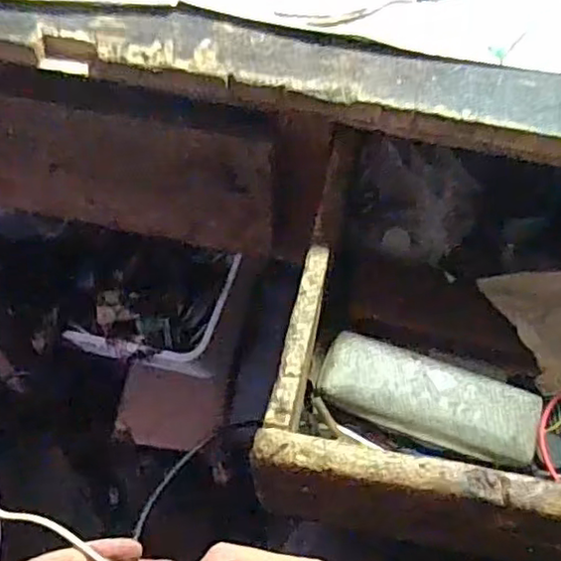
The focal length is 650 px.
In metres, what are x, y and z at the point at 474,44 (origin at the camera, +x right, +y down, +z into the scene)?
(0.119, -0.143, 0.401)

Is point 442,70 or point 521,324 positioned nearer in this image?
point 442,70

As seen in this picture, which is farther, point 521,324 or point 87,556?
point 521,324

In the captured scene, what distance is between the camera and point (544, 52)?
1.326ft

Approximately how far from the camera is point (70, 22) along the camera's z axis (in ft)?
1.348

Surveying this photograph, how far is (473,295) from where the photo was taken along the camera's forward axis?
18.88 inches

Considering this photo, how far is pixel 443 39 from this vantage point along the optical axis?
1.326 ft

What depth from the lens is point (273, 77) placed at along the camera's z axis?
1.269 feet

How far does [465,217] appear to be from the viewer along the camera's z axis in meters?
0.489

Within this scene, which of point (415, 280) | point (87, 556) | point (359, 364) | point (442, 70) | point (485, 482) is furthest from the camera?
point (415, 280)

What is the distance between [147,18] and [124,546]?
1.005ft

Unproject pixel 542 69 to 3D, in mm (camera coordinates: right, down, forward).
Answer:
(161, -129, 399)

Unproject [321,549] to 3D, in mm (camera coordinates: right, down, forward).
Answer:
(58, 375, 885)

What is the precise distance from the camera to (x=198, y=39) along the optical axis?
0.406 meters

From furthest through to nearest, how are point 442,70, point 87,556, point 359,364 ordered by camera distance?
1. point 359,364
2. point 442,70
3. point 87,556

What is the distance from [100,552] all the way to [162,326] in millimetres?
576

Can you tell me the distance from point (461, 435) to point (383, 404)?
55 mm

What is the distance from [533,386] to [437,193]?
0.157 meters

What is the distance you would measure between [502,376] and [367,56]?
24.3 centimetres

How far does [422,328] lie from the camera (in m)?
0.491

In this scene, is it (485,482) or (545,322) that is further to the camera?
(545,322)

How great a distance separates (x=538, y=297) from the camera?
482mm

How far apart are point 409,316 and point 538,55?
200 mm
